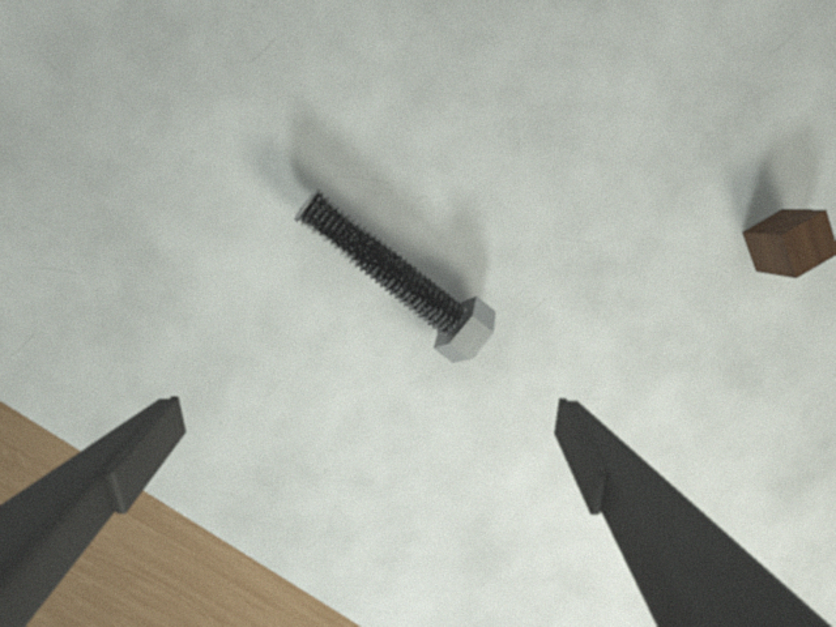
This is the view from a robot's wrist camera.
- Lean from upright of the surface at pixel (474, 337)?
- 90°.
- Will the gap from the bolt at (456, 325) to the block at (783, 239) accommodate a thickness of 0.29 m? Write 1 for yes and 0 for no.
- 0
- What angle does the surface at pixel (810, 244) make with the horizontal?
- 0°.
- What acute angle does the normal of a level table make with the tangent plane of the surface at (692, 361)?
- 90°.
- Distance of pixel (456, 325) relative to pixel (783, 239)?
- 0.18 m.
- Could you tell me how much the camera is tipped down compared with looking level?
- 75°.
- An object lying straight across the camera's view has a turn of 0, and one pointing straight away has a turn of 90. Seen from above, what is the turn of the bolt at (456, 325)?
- 39°.
